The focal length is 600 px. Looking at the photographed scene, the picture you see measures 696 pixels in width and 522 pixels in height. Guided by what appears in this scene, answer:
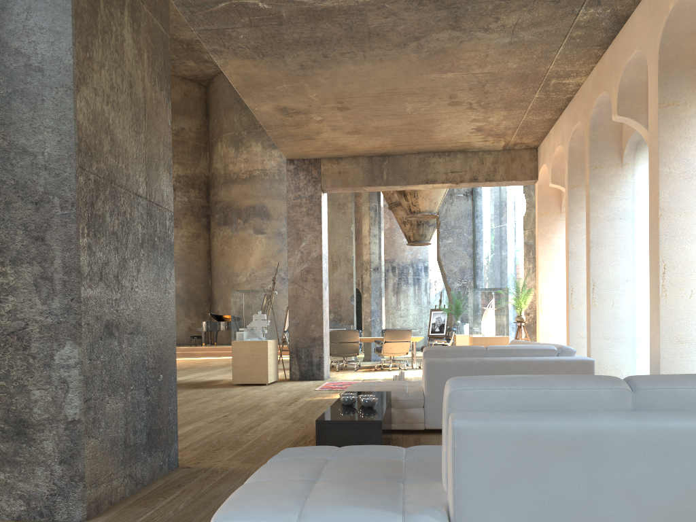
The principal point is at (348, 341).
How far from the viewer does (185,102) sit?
82.6 feet

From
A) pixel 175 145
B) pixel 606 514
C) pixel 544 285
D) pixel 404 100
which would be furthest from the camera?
pixel 175 145

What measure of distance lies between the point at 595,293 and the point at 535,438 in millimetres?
6135

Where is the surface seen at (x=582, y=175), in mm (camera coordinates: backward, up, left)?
(-8072, 2253, -3173)

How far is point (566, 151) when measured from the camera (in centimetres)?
815

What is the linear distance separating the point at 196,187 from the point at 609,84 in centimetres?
2162

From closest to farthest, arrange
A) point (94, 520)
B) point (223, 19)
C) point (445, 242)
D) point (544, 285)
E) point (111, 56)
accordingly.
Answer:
point (94, 520)
point (111, 56)
point (223, 19)
point (544, 285)
point (445, 242)

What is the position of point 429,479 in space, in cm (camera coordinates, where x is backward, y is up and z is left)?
(-199, -46, -27)

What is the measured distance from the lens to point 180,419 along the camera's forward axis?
5956 millimetres

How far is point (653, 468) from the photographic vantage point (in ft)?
5.15

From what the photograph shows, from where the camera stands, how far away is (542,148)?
9.58 metres

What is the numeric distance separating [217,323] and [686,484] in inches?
871

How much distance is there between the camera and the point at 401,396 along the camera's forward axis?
4901 mm

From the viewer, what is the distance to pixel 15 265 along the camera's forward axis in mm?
2764

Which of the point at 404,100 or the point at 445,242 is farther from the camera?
the point at 445,242

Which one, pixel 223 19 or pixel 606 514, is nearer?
pixel 606 514

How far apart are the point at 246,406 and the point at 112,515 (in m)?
4.13

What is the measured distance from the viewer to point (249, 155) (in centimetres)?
2412

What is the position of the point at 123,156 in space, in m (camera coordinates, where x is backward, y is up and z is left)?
(-3.17, 0.98, 1.19)

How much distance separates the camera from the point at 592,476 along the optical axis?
1.59 meters

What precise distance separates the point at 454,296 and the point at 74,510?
13.9 meters

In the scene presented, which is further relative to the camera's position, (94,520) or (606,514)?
(94,520)

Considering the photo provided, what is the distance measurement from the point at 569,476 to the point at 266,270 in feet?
75.9
